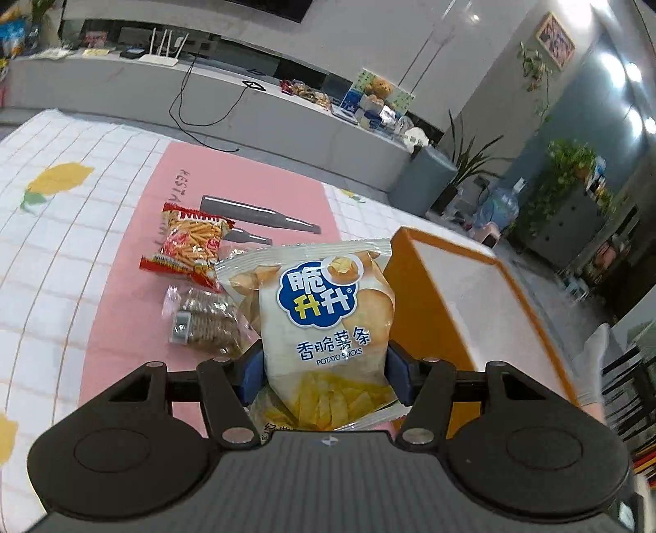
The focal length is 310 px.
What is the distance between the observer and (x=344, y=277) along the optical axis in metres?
0.140

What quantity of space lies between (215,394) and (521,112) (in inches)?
98.66

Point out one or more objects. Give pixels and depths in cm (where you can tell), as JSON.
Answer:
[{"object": "pink mat", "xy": [246, 180], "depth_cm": 45.0}, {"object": "orange box", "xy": [434, 311], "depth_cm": 25.9}, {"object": "white checked tablecloth", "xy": [61, 229]}, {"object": "grey counter", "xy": [205, 99], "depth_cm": 116.4}, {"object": "clear biscuit pack", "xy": [205, 323]}]

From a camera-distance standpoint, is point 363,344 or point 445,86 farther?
point 445,86

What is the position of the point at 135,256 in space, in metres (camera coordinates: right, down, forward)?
(-0.200, -0.021, 0.270)

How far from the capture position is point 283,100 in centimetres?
126.4

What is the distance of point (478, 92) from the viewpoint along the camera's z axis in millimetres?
1584

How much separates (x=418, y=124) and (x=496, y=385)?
202.2cm

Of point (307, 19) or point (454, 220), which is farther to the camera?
point (454, 220)

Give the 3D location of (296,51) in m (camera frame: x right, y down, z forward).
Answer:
(-0.180, -1.183, 1.288)

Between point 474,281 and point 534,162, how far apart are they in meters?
2.412

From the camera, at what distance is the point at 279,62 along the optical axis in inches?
52.81

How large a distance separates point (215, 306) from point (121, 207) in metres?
0.191

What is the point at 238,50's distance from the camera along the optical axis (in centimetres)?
123.4

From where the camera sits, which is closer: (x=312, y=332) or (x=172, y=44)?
(x=312, y=332)

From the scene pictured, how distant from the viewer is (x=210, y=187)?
39.9cm

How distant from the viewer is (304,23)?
45.90 inches

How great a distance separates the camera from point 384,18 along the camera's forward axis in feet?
3.878
